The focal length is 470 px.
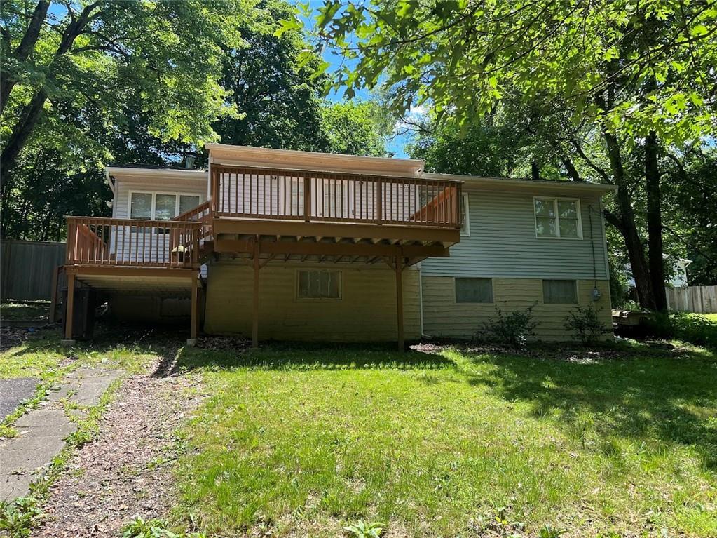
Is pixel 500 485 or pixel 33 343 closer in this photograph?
pixel 500 485

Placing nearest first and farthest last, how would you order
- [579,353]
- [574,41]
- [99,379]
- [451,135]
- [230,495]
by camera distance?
1. [230,495]
2. [574,41]
3. [99,379]
4. [579,353]
5. [451,135]

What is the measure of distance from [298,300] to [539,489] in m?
9.45

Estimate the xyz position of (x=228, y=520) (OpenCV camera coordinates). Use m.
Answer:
(-0.83, 1.61, 3.02)

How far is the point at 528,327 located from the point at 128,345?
10.3 meters

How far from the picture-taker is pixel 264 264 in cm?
988

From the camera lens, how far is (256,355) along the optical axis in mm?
8820

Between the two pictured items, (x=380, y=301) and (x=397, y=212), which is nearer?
(x=397, y=212)

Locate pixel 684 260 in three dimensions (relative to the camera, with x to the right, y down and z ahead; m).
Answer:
(24.03, -0.62, 34.84)

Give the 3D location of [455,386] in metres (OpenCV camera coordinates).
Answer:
(1.40, 1.68, 6.79)

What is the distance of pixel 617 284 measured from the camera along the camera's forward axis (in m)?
26.5

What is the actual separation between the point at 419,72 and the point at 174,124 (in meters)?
12.8

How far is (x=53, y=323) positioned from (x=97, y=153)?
6034 mm

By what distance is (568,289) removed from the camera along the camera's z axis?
14430 millimetres

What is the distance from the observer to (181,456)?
3922mm

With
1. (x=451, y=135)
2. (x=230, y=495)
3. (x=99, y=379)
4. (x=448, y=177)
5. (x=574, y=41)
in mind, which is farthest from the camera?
(x=451, y=135)

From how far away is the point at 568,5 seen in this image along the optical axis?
181 inches

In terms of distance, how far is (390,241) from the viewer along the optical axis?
10.2 metres

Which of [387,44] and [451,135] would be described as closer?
[387,44]

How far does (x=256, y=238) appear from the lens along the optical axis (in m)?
9.70

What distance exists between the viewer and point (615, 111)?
21.1 ft

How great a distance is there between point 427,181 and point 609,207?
44.2 feet

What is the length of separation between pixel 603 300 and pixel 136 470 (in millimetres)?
14170
